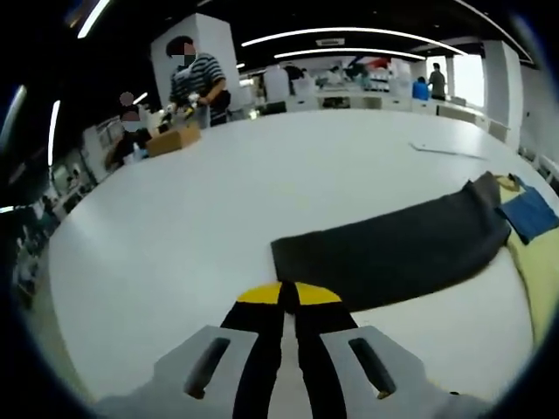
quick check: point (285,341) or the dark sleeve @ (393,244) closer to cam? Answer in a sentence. In the depth comparison of point (285,341) and the dark sleeve @ (393,244), the closer one is point (285,341).
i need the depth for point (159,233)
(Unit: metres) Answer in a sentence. Measured from the camera, point (159,233) is 0.254 m away.
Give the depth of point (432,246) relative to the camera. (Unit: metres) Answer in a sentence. Measured from the camera, point (432,246) is 0.148 m away.
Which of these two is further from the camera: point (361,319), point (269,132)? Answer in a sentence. Of point (361,319) and point (269,132), the camera is farther from point (269,132).
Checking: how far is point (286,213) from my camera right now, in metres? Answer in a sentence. Along the camera's viewing axis, point (286,213) is 0.240 m out.
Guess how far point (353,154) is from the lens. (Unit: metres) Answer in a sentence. Relative to the camera, point (353,154) sits at a depth of 0.352 m.
